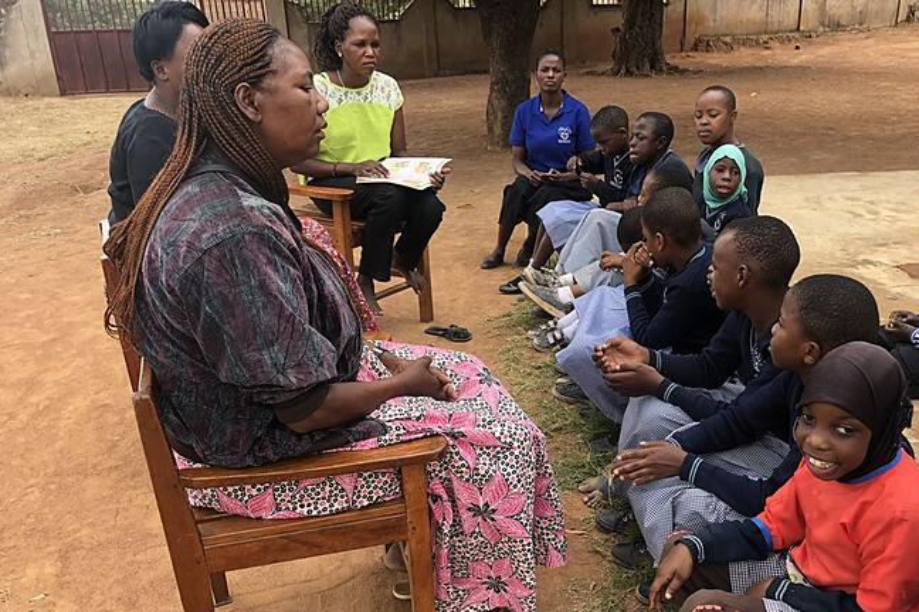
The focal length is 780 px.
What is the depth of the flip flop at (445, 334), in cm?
436.7
